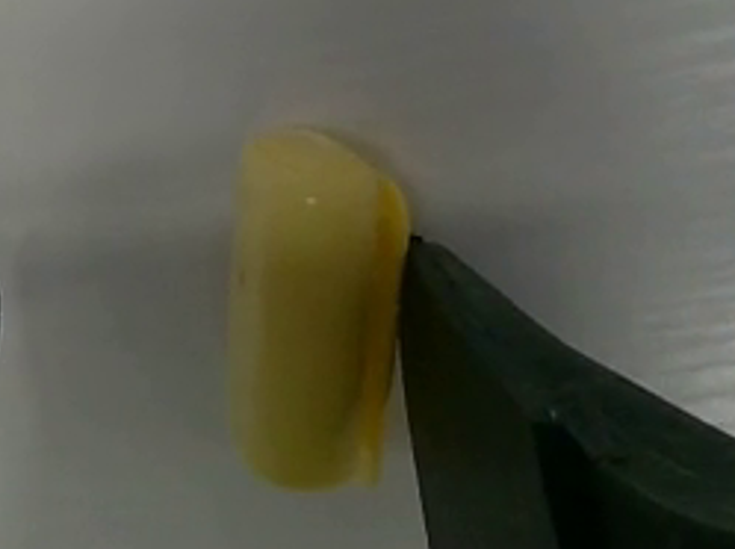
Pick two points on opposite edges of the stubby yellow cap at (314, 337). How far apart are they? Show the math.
Real size: about 4.6 cm
Endpoints: (302, 489), (330, 136)
Apparent size = sqrt((330 - 302)^2 + (489 - 136)^2) = 354 px
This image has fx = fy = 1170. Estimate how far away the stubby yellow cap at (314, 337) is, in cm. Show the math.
Depth = focal length * real size / apparent size = 1170 * 4.6 / 354 = 15.2 cm
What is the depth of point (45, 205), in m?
0.16
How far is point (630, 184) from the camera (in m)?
0.14
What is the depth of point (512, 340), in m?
0.11
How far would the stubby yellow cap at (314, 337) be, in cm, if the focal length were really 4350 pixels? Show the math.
Depth = focal length * real size / apparent size = 4350 * 4.6 / 354 = 56.5 cm
